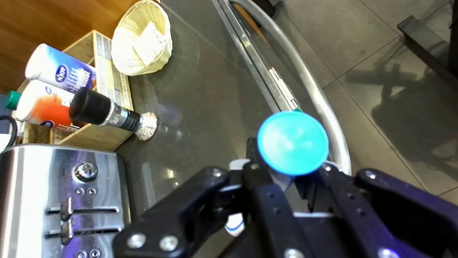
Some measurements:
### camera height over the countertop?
Roughly 317mm.

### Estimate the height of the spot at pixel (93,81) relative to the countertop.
Roughly 81mm.

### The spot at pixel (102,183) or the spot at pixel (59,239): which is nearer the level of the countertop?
The spot at pixel (102,183).

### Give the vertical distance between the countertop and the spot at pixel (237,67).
Roughly 0mm.

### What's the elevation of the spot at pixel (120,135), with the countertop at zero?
Roughly 22mm.

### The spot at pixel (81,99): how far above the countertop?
Roughly 144mm.

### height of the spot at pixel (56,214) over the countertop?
Roughly 136mm.

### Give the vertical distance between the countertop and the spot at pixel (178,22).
Roughly 0mm.

